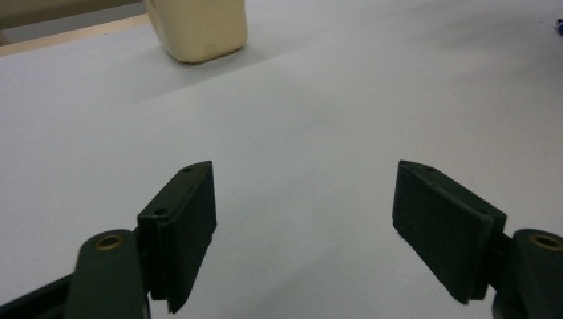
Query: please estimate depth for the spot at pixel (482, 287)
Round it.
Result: 7 centimeters.
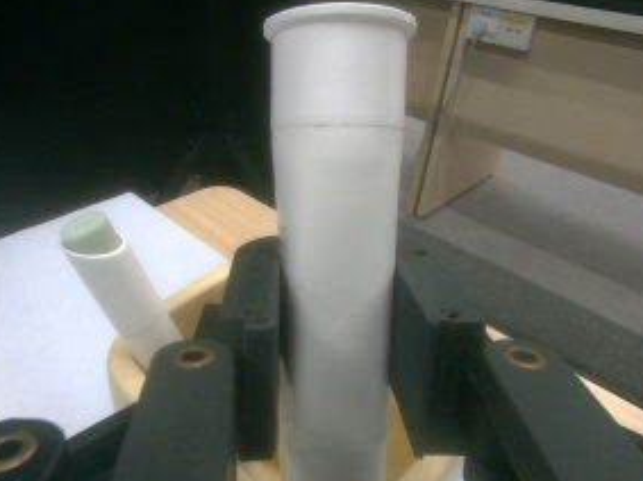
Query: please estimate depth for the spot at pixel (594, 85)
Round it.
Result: 128 centimeters.
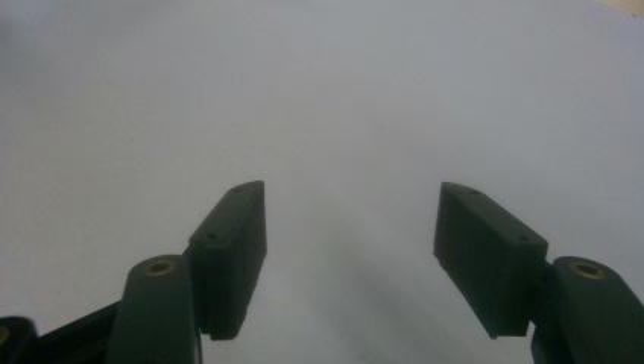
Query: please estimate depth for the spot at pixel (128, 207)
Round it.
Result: 17 centimeters.
